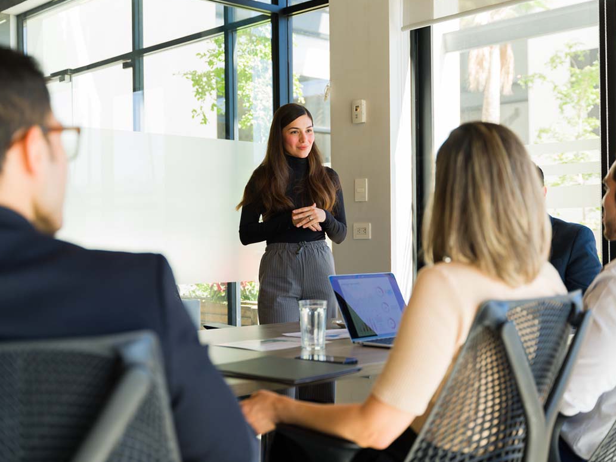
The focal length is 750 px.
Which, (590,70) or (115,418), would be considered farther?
(590,70)

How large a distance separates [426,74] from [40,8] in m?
2.27

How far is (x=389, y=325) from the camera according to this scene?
2408 mm

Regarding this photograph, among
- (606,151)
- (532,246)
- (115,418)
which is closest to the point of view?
(115,418)

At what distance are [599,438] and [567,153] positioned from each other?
2489mm

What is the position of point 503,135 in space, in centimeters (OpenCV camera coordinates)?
(35, -17, 135)

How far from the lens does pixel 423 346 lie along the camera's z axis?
123 cm

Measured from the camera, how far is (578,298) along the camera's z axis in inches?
51.6

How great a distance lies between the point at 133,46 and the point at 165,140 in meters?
0.57

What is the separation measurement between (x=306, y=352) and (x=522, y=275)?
815 millimetres

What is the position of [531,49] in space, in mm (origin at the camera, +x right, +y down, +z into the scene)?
(1233, -1006, 4138)

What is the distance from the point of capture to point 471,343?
1.16 meters

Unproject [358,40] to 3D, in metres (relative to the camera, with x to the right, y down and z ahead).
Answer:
(0.31, -1.16, 4.59)

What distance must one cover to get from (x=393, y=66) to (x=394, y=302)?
2.36m

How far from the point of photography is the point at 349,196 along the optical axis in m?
4.63

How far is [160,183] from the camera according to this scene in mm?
4409

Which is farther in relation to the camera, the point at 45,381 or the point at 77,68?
the point at 77,68

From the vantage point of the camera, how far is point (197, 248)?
4.62m

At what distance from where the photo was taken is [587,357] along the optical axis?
5.44ft

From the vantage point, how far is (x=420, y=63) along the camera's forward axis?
470 centimetres

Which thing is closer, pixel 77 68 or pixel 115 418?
pixel 115 418

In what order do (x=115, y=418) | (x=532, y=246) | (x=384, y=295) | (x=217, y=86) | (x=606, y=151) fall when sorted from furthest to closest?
(x=217, y=86) > (x=606, y=151) > (x=384, y=295) > (x=532, y=246) > (x=115, y=418)

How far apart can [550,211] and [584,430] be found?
2.47 meters
